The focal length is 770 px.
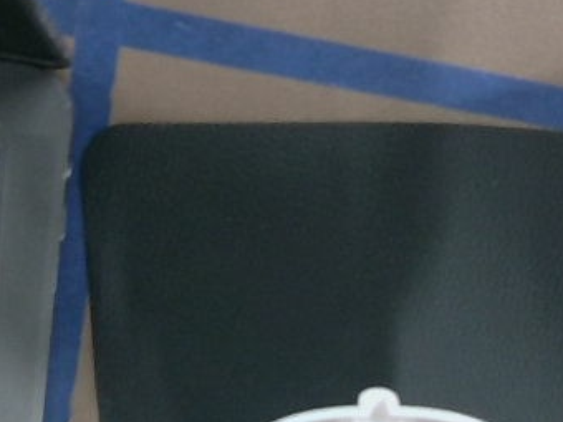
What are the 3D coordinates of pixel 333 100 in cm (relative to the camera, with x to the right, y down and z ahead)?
(1.2, -2.6, 18.3)

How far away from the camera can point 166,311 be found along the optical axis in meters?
0.186

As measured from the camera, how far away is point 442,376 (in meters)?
0.190

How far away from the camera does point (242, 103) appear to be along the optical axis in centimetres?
18.3

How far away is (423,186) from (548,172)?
0.030 meters

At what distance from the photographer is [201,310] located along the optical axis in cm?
18.6

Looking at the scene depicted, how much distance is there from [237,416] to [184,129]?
72 millimetres

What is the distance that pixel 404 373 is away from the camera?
0.189 meters

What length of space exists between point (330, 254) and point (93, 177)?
0.058 metres

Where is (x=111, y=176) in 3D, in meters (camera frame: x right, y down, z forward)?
(-0.039, -0.008, 0.181)

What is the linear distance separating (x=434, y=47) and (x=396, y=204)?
38mm

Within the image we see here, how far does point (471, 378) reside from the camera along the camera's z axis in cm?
19.0

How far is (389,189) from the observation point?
0.595 ft

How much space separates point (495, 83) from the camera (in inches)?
7.23

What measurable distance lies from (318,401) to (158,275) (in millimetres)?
51

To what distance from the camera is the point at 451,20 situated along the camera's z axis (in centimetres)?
18.1

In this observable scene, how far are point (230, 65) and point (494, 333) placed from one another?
3.58 inches

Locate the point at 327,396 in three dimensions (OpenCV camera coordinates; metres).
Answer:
(0.011, 0.047, 0.190)
